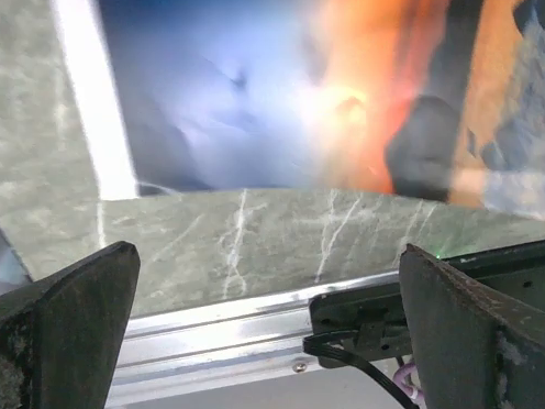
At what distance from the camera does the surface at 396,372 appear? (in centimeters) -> 37.7
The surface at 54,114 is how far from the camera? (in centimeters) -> 23.7
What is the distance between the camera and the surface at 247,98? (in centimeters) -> 23.7
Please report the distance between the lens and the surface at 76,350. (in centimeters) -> 10.8
